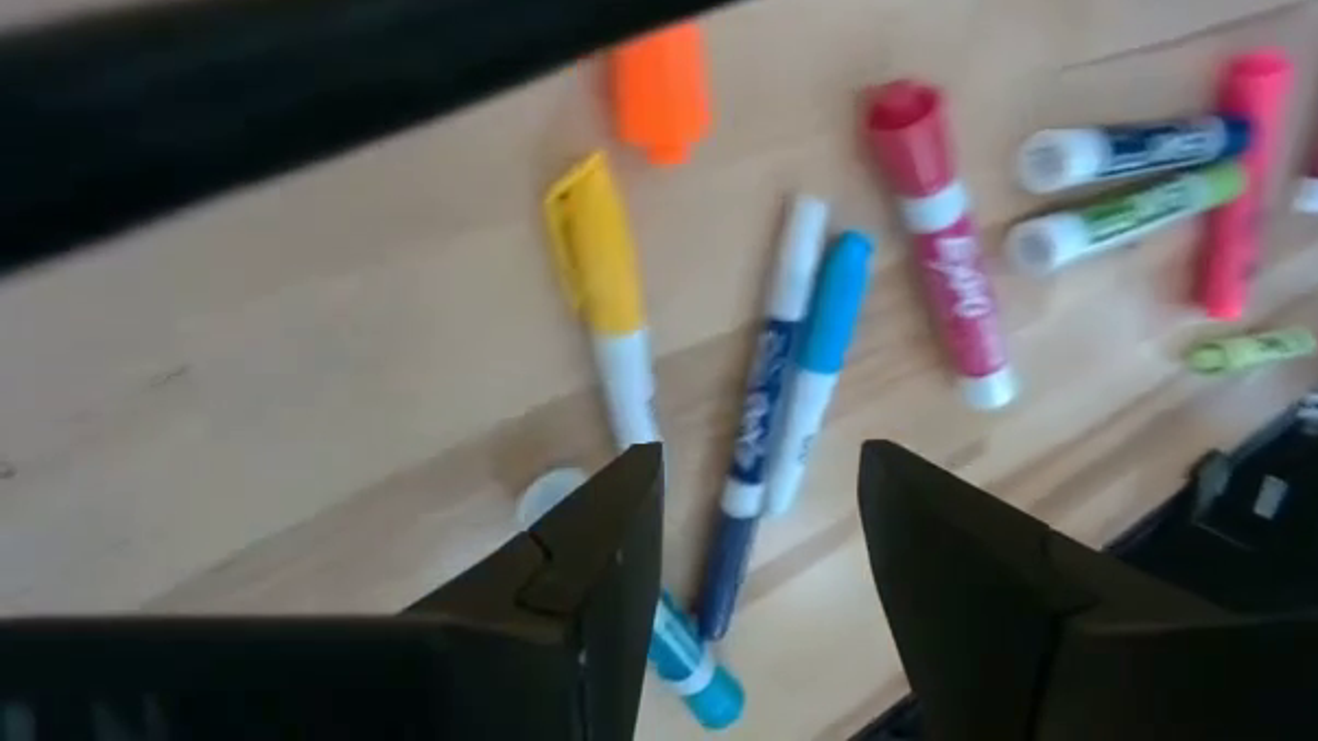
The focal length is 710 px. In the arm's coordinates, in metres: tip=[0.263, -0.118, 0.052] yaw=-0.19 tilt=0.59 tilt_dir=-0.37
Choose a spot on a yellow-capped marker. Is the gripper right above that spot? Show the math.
Yellow-capped marker: at (602, 283)
Spot straight below the gripper: (600, 343)
Error right in the image ≈ 0.000 m
Error up in the image ≈ 0.014 m
Image right, in the arm's axes = (cos(yaw), sin(yaw)) = (cos(-0.19), sin(-0.19)) = (0.982, -0.189)
Image up, in the arm's axes = (-sin(yaw), cos(yaw)) = (0.189, 0.982)
Move = error right · image right + error up · image up = 0.000 · (0.982, -0.189) + 0.014 · (0.189, 0.982) = (0.003, 0.014) m
Goal = tip + move = (0.263, -0.118) + (0.003, 0.014) = (0.266, -0.104) m
Length of the move = √(0.003² + 0.014²) = 0.014 m
Lined up (within 0.02 m)? 0.014 < 0.02, so yes
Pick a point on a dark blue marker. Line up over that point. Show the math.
Dark blue marker: at (766, 422)
Spot straight below the gripper: (600, 343)
Error right in the image ≈ 0.045 m
Error up in the image ≈ -0.035 m
Image right, in the arm's axes = (cos(yaw), sin(yaw)) = (cos(-0.19), sin(-0.19)) = (0.982, -0.189)
Image up, in the arm's axes = (-sin(yaw), cos(yaw)) = (0.189, 0.982)
Move = error right · image right + error up · image up = 0.045 · (0.982, -0.189) + (-0.035) · (0.189, 0.982) = (0.038, -0.043) m
Goal = tip + move = (0.263, -0.118) + (0.038, -0.043) = (0.301, -0.161) m
Length of the move = √(0.038² + (-0.043)²) = 0.057 m
Lined up before moving (within 0.02 m)? 0.057 ≥ 0.02, so no
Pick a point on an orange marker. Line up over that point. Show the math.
Orange marker: at (659, 90)
Spot straight below the gripper: (600, 343)
Error right in the image ≈ 0.011 m
Error up in the image ≈ 0.052 m
Image right, in the arm's axes = (cos(yaw), sin(yaw)) = (cos(-0.19), sin(-0.19)) = (0.982, -0.189)
Image up, in the arm's axes = (-sin(yaw), cos(yaw)) = (0.189, 0.982)
Move = error right · image right + error up · image up = 0.011 · (0.982, -0.189) + 0.052 · (0.189, 0.982) = (0.021, 0.049) m
Goal = tip + move = (0.263, -0.118) + (0.021, 0.049) = (0.284, -0.069) m
Length of the move = √(0.021² + 0.049²) = 0.053 m
Lined up before moving (within 0.02 m)? 0.053 ≥ 0.02, so no
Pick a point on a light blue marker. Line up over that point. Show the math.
Light blue marker: at (814, 370)
Spot straight below the gripper: (600, 343)
Error right in the image ≈ 0.060 m
Error up in the image ≈ -0.022 m
Image right, in the arm's axes = (cos(yaw), sin(yaw)) = (cos(-0.19), sin(-0.19)) = (0.982, -0.189)
Image up, in the arm's axes = (-sin(yaw), cos(yaw)) = (0.189, 0.982)
Move = error right · image right + error up · image up = 0.060 · (0.982, -0.189) + (-0.022) · (0.189, 0.982) = (0.055, -0.033) m
Goal = tip + move = (0.263, -0.118) + (0.055, -0.033) = (0.318, -0.151) m
Length of the move = √(0.055² + (-0.033)²) = 0.064 m
Lined up before moving (within 0.02 m)? 0.064 ≥ 0.02, so no
